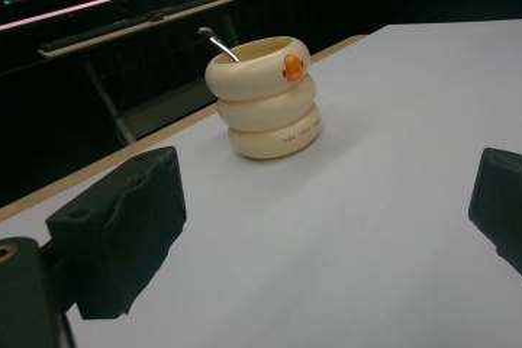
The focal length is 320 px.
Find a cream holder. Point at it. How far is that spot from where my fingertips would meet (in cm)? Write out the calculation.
Where the fingertips would meet: pixel (333, 192), depth: about 11.2 cm
Cream holder: pixel (263, 86), depth: about 27.0 cm
Forward = object depth - fingertip depth = 27.0 - 11.2 = 15.8 cm
Right of the fingertips: about -4.5 cm
Down from the fingertips: about -8.2 cm
Distance = sqrt(forward^2 + right^2 + down^2) = sqrt(15.8^2 + (-4.5)^2 + (-8.2)^2) = 18.4 cm
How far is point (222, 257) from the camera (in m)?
0.223
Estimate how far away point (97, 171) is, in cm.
40.8
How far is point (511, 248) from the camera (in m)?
0.077
